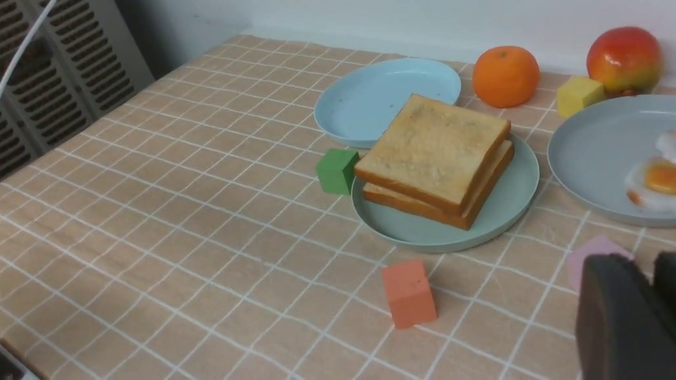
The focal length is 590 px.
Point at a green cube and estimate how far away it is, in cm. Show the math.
Position in the image: (334, 166)
Opposite edges: (334, 193), (339, 148)
Apparent span = sqrt((339 - 334)^2 + (193 - 148)^2) = 45 px
Real span: about 4.8 cm
Depth = focal length * real span / apparent span = 590 * 4.8 / 45 = 62.9 cm
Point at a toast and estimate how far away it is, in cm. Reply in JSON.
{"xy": [427, 158], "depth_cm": 56.7}
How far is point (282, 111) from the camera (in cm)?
79.7
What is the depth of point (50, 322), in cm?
56.1
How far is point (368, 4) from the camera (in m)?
0.872
